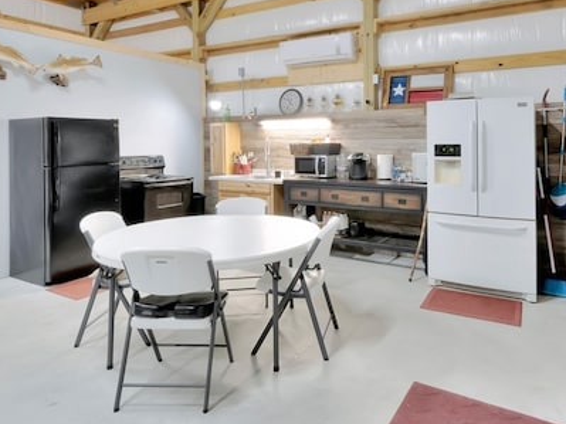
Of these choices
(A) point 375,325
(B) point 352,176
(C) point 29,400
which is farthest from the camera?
(B) point 352,176

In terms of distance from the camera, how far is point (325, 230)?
259 centimetres

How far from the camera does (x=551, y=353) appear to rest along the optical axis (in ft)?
8.48

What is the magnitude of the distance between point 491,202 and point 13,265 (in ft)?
15.0

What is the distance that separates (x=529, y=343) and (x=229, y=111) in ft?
15.8

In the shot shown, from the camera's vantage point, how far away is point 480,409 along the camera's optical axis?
6.92ft

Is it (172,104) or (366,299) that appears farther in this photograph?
(172,104)

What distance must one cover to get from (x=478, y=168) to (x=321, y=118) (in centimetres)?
229

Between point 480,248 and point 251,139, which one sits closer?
point 480,248

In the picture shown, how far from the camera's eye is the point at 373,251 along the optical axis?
5.12m

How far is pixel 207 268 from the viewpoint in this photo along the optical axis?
82.9 inches

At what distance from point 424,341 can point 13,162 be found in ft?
13.8

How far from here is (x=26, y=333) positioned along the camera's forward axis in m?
3.27

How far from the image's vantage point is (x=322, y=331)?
306 centimetres

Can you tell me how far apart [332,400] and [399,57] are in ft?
12.7

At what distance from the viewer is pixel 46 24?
732cm

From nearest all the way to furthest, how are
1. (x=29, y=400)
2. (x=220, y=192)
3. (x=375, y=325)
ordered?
1. (x=29, y=400)
2. (x=375, y=325)
3. (x=220, y=192)

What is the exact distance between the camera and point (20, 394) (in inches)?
97.9

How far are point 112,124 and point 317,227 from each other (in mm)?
2824

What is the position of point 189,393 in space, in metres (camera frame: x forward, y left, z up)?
(2.41, 0.47, -0.94)

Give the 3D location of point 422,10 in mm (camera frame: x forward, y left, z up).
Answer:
(4502, -1531, 2214)

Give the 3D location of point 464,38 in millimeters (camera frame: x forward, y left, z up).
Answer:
(4318, -1928, 1836)

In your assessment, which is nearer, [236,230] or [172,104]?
[236,230]
